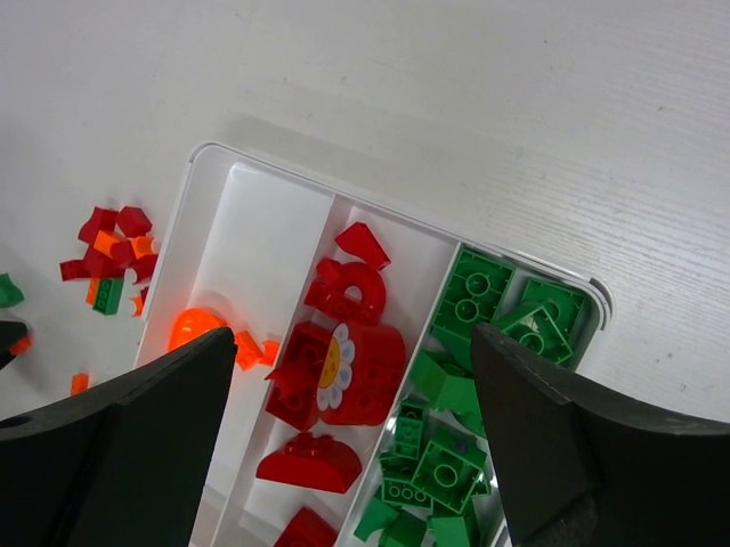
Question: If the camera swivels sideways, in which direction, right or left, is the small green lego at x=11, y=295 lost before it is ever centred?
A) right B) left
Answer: A)

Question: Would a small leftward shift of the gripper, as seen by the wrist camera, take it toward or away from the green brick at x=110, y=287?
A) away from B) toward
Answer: B)

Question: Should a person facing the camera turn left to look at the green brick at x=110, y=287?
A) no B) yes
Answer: A)

